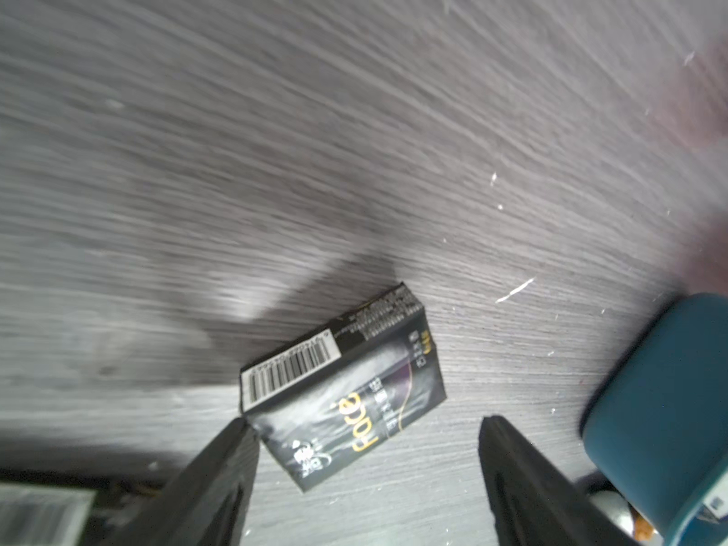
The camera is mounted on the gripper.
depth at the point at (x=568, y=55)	10.9 centimeters
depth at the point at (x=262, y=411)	8.6 centimeters
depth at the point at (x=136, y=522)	6.1 centimeters
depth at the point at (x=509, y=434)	8.5 centimeters
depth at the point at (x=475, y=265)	13.0 centimeters
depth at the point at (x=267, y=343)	10.5 centimeters
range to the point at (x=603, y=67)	11.8 centimeters
